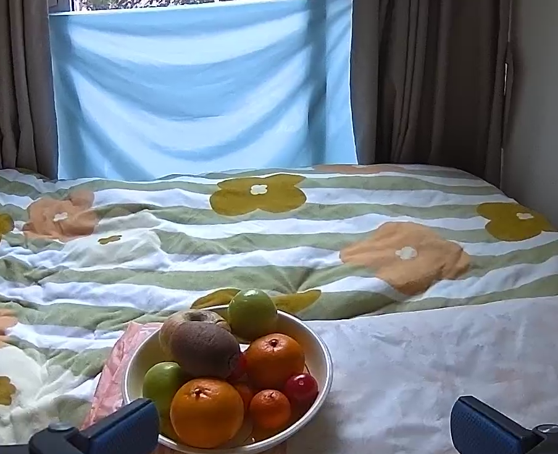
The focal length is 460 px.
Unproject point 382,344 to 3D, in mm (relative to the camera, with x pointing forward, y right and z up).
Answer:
(480, 112, -126)

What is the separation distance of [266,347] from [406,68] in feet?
4.417

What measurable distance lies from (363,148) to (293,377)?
1381 millimetres

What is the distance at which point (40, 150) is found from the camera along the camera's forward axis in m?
1.556

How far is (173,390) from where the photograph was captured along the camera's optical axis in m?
0.372

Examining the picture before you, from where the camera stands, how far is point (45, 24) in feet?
4.443

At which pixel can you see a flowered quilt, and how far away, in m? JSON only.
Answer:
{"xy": [190, 245], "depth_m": 1.071}

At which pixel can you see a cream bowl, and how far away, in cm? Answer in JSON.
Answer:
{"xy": [321, 362], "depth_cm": 42.2}

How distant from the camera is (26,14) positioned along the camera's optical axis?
1.283 metres

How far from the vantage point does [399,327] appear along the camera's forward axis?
0.504 metres

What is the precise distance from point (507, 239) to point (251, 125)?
39.73 inches

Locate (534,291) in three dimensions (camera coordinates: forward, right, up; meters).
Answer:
(0.828, 0.518, -0.117)

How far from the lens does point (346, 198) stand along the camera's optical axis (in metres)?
1.245

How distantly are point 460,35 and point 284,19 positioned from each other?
61.4 centimetres

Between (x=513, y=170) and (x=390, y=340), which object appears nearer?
(x=390, y=340)

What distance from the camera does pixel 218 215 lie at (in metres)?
1.195

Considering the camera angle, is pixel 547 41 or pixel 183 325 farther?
pixel 547 41

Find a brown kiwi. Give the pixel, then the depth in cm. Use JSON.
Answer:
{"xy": [205, 349], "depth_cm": 36.7}

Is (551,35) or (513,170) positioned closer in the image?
(551,35)

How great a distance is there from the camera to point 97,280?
3.176ft
